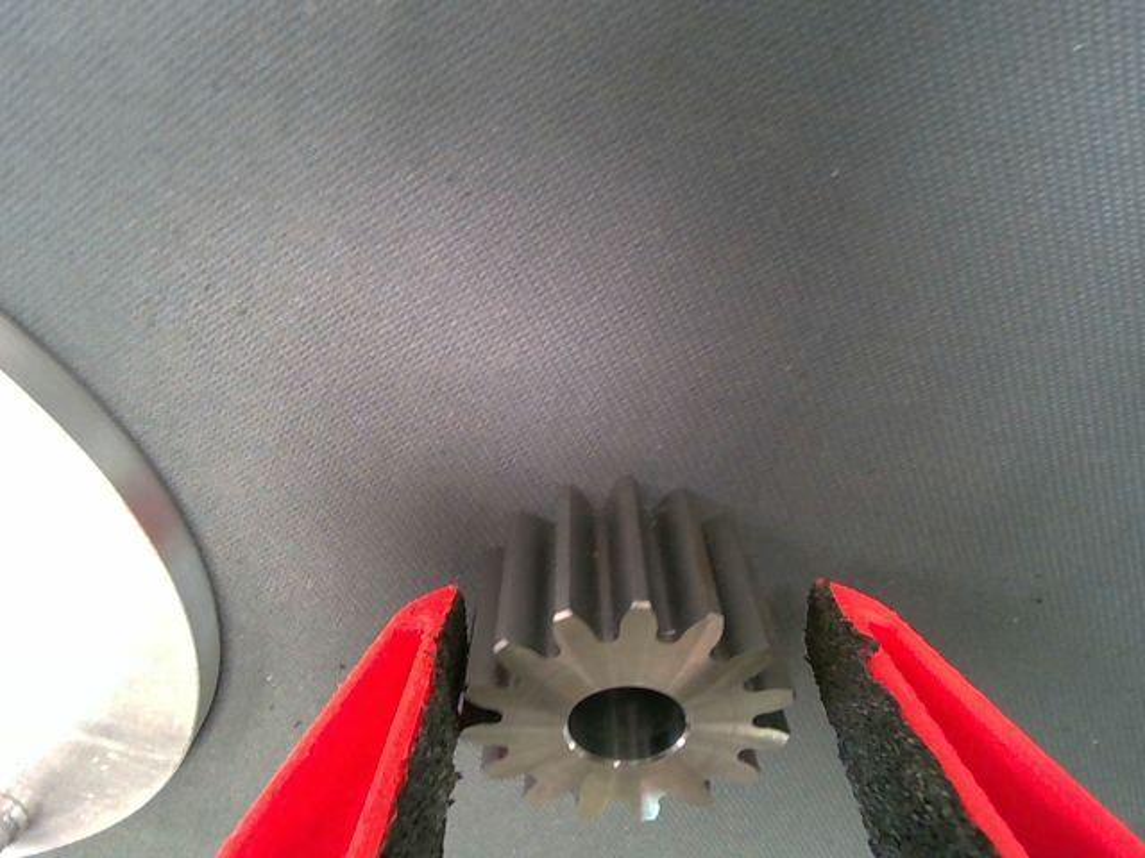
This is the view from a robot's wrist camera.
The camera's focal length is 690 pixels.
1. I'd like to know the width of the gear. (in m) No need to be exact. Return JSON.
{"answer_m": 0.04}
